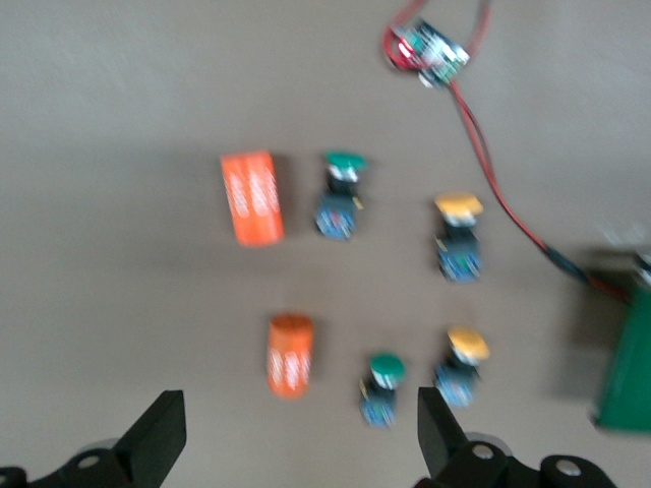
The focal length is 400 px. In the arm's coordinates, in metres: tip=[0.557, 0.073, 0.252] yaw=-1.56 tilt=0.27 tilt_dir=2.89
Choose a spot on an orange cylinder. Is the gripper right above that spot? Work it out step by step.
Orange cylinder: pixel (249, 175)
Where the gripper would land: (334, 231)
Gap right in the picture ≈ -0.074 m
Gap up in the picture ≈ 0.057 m
Picture right, in the arm's axes = (cos(yaw), sin(yaw)) = (cos(-1.56), sin(-1.56)) = (0.011, -1.000)
Picture up, in the arm's axes = (-sin(yaw), cos(yaw)) = (1.000, 0.011)
Move = gap right × picture right + gap up × picture up = -0.074 × (0.011, -1.000) + 0.057 × (1.000, 0.011) = (0.056, 0.075) m
New position = tip + move = (0.557, 0.073) + (0.056, 0.075) = (0.613, 0.148) m
Length of the move = √(0.056² + 0.075²) = 0.094 m
Lined up (within 0.02 m)? 0.094 ≥ 0.02, so no
